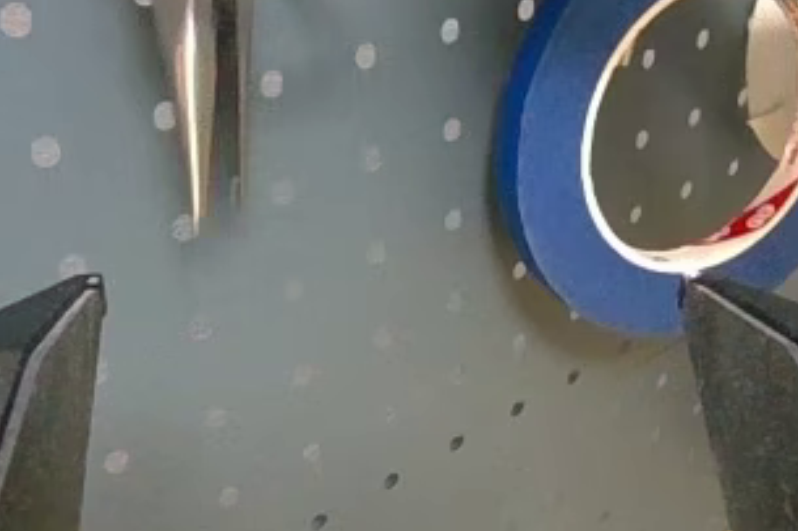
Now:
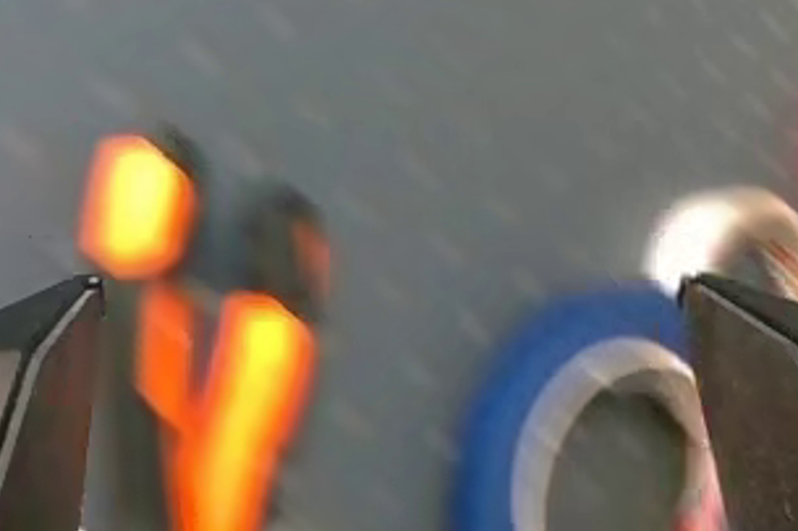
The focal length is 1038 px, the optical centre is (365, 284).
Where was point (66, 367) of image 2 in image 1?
on the gripper
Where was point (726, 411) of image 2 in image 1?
on the gripper
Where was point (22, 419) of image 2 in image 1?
on the gripper
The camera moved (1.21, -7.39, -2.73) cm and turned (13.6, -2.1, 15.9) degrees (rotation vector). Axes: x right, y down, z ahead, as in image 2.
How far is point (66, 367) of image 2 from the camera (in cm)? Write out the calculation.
Match in image 1: it moves with the camera, so can't triangulate
Depth ≈ 10.7 cm
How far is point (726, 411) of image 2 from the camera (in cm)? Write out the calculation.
Match in image 1: it moves with the camera, so can't triangulate
Depth ≈ 11.9 cm
